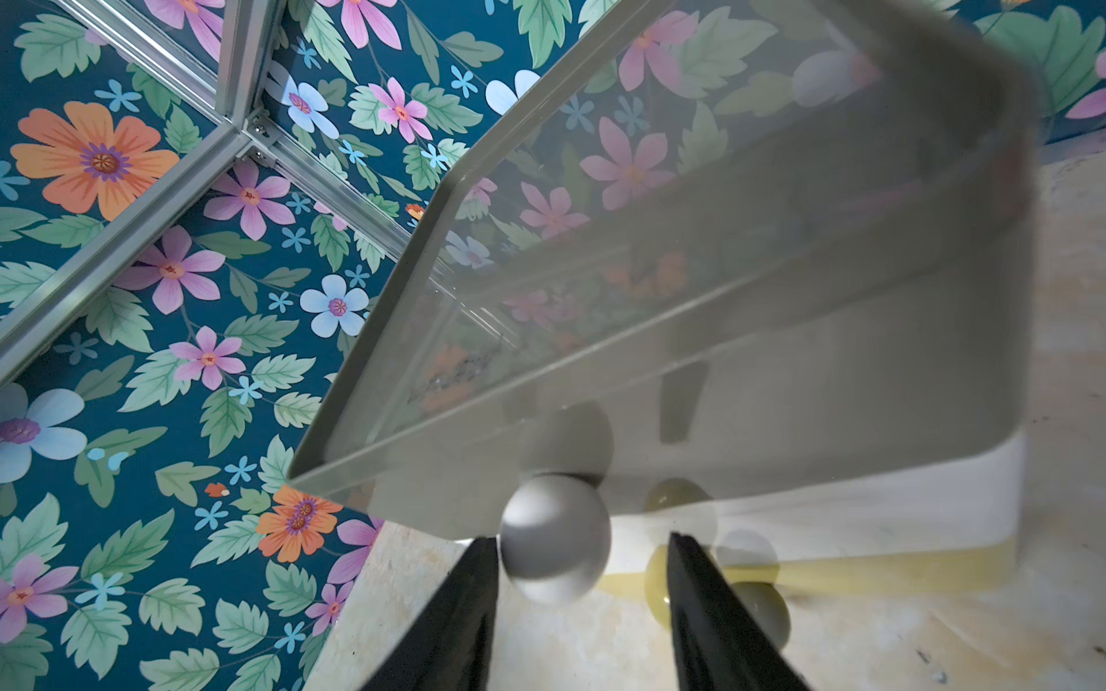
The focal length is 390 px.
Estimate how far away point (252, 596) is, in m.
0.499
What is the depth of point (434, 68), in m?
0.358
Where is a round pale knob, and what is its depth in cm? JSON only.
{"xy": [555, 528], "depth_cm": 9.1}
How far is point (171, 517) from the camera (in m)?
0.454
